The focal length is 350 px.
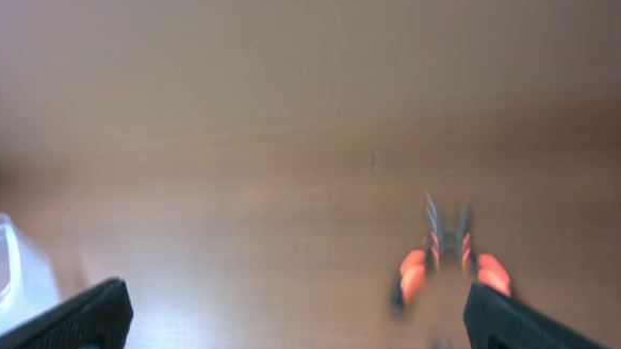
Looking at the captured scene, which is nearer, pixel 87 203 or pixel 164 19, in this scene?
pixel 164 19

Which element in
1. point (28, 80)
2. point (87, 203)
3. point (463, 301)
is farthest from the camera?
point (28, 80)

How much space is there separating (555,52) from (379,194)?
312mm

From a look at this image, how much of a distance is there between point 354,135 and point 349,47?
0.439ft

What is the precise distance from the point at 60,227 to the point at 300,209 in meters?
0.432

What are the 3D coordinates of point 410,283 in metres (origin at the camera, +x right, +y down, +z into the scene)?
(0.105, 0.114, 0.367)

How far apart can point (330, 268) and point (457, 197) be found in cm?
17.7

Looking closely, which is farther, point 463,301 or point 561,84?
point 561,84

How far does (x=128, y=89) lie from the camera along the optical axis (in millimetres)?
635

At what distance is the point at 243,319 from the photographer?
0.382 m

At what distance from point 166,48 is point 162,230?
0.973 feet

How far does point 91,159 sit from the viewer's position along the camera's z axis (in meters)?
0.708

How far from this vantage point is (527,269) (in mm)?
349

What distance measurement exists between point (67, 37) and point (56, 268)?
1.253ft

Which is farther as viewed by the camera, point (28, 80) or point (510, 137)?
point (28, 80)

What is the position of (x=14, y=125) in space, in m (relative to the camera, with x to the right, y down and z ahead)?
(-0.679, -0.113, 0.757)

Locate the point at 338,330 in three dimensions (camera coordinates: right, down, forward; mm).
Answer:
(28, 158, 351)

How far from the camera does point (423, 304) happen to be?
349 millimetres

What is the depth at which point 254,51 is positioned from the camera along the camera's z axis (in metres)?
0.541

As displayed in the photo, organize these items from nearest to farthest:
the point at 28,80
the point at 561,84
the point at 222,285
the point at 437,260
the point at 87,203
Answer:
the point at 437,260, the point at 222,285, the point at 561,84, the point at 87,203, the point at 28,80

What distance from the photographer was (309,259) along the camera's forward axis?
41.6cm

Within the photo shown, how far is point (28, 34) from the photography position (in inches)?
22.50

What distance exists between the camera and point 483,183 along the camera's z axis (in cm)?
43.2
